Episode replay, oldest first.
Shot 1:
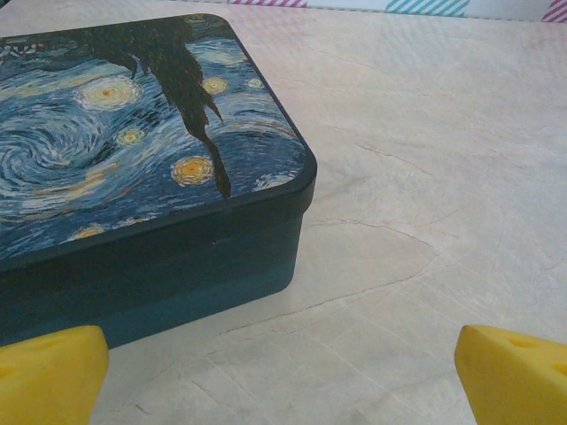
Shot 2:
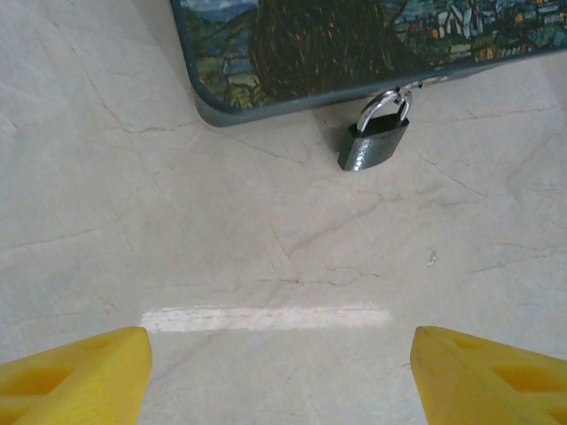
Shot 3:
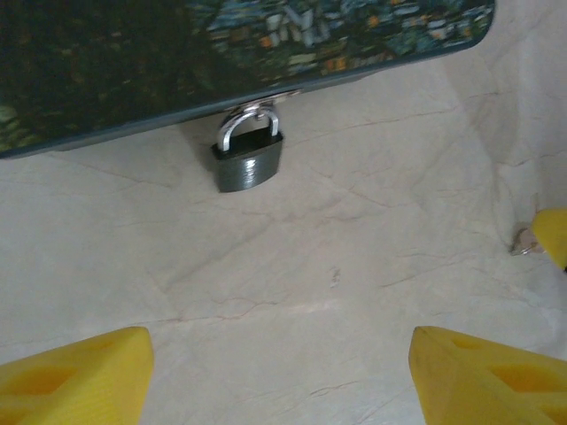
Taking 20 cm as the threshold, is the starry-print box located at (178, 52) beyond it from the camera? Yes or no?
no
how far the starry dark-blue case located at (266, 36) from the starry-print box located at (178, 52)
2.5 cm
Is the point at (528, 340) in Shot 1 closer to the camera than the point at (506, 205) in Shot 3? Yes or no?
yes
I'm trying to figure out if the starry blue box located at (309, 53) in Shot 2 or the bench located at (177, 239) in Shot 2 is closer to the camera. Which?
the starry blue box
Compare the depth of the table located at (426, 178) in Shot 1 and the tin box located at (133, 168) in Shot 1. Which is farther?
the table
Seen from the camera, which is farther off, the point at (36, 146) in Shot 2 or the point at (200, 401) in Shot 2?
the point at (200, 401) in Shot 2
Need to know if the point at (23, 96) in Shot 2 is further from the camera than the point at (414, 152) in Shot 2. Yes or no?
no
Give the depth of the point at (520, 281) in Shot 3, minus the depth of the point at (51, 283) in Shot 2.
8.7 cm
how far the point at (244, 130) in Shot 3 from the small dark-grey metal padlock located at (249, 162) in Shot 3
3.0 cm
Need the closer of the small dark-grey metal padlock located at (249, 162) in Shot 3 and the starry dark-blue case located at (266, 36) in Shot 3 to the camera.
the starry dark-blue case
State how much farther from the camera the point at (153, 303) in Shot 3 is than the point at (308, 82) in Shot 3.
6.8 cm
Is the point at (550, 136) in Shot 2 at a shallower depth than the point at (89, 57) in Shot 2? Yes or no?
no
